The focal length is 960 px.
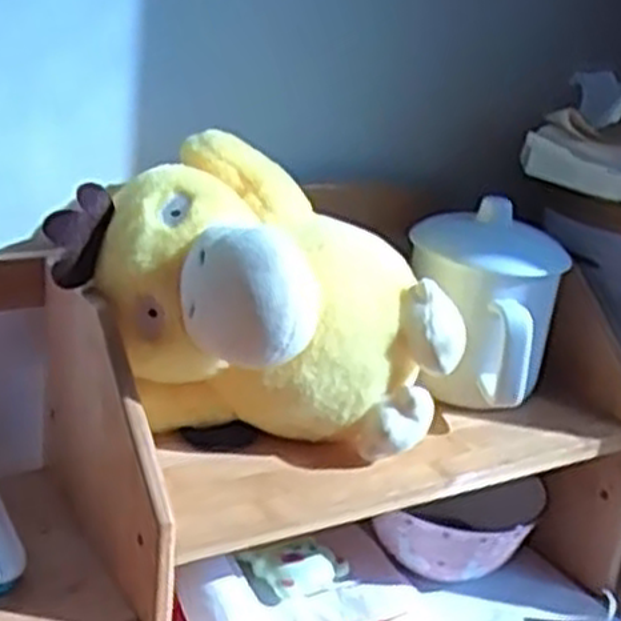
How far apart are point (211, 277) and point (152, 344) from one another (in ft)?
0.193

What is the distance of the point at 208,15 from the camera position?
0.613 metres

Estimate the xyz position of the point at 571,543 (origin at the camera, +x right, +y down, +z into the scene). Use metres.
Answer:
(0.172, 0.154, 0.685)

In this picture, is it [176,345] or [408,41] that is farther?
[408,41]

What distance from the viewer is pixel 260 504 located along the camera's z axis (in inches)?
19.70

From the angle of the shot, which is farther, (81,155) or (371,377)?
(81,155)

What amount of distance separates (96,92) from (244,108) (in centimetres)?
16.5

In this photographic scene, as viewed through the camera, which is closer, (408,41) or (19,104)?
(19,104)

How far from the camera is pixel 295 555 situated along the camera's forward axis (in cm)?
63.4

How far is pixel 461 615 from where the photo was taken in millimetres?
649

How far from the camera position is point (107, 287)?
492 mm

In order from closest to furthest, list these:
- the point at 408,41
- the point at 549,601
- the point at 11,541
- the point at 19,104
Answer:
1. the point at 11,541
2. the point at 19,104
3. the point at 549,601
4. the point at 408,41

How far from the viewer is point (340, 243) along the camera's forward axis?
55.0 cm

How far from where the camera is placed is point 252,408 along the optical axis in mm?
535

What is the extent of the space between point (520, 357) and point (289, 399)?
0.467 feet

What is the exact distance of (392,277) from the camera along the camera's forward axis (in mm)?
554

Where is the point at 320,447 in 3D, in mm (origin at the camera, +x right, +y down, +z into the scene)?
(5, 77, 559)

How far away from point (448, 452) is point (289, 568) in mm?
131

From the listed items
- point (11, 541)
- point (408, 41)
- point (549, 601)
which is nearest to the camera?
point (11, 541)

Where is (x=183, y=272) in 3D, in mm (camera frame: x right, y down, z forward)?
(-62, -19, 467)

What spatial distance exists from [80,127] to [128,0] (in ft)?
0.351

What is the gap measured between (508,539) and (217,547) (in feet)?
0.778

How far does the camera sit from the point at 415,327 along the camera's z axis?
20.85 inches
